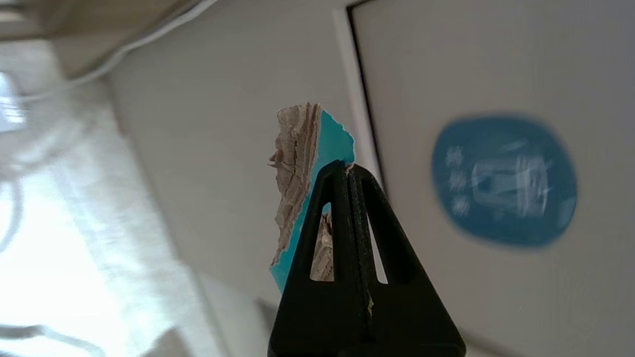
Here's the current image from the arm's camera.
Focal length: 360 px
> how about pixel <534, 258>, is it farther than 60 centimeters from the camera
no
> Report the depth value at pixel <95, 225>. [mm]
Its depth is about 656 millimeters.
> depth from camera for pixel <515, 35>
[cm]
The camera is 21.3 centimeters from pixel <515, 35>.
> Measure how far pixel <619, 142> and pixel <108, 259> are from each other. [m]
Roughly 0.751 meters in a straight line.
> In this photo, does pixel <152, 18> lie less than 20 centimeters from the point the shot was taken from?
no
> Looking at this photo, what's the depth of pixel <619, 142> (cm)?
Pixel <619, 142> sits about 19.9 centimeters away.
